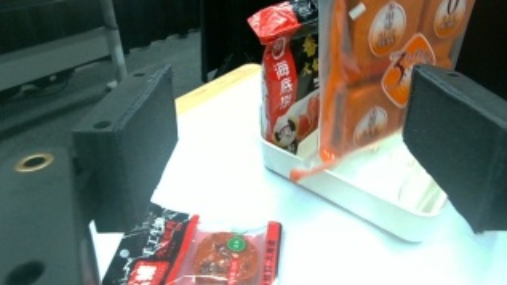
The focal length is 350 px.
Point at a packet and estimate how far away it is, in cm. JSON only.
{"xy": [183, 256], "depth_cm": 32.4}
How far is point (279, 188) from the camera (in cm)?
42.6
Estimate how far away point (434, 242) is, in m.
0.360
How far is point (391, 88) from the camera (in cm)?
28.6
